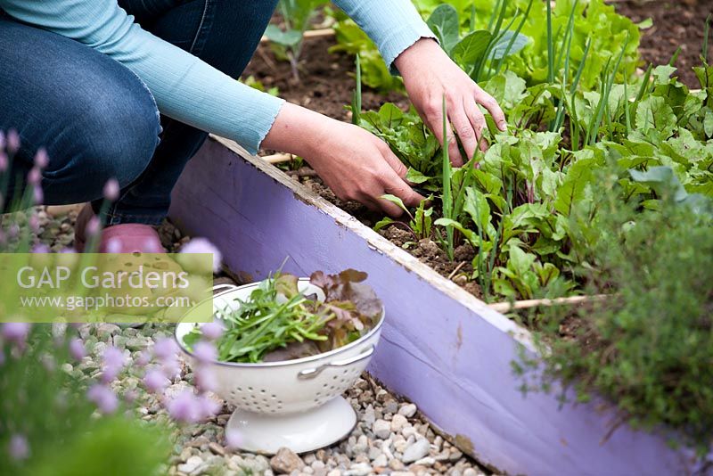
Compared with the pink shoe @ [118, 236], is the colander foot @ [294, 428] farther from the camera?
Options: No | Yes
No
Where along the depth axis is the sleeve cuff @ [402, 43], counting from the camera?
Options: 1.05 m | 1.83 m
1.83 m
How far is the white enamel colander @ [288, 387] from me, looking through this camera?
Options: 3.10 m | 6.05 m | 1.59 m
1.59 m
